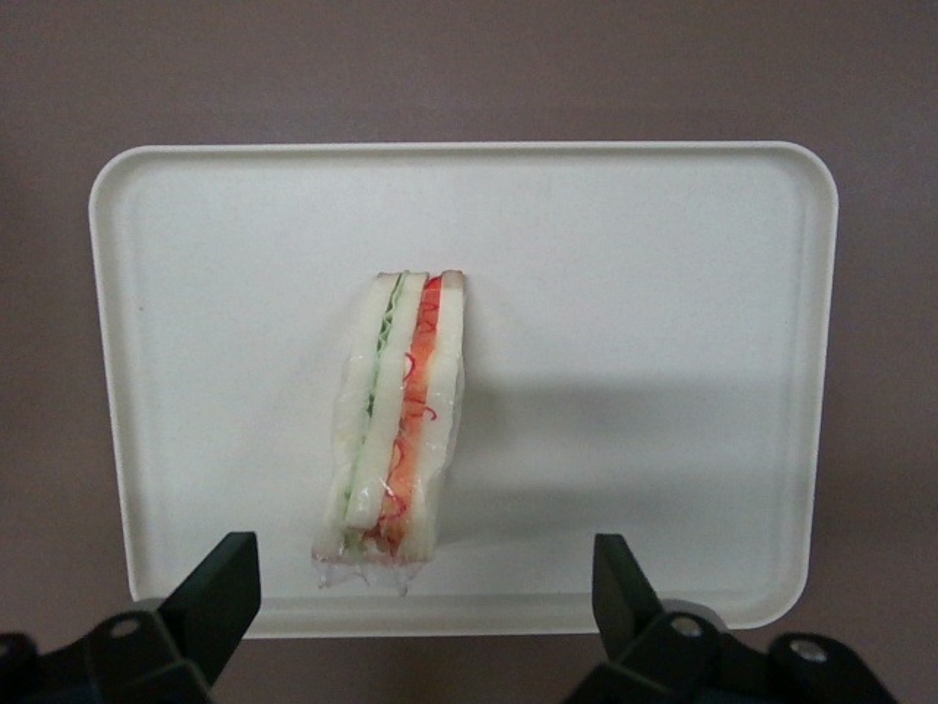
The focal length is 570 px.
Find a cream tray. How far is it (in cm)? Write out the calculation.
Position in the image: (660, 295)
Opposite edges: (108, 394), (824, 383)
Span in pixels = √((824 − 108)² + (394 − 383)²) = 716 px
Real span ≈ 38.2 cm
Distance = focal length × real span / span in pixels = 570 × 38.2 / 716 = 30.4 cm
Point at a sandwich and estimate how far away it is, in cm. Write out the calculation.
Position in the image: (396, 427)
Opposite edges: (332, 419), (455, 439)
Span in pixels = √((455 − 332)² + (439 − 419)²) = 125 px
Real span ≈ 5.5 cm
Distance = focal length × real span / span in pixels = 570 × 5.5 / 125 = 25.1 cm
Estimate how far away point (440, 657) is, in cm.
33.2
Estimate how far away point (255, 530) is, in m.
0.317
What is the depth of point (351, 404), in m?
0.249
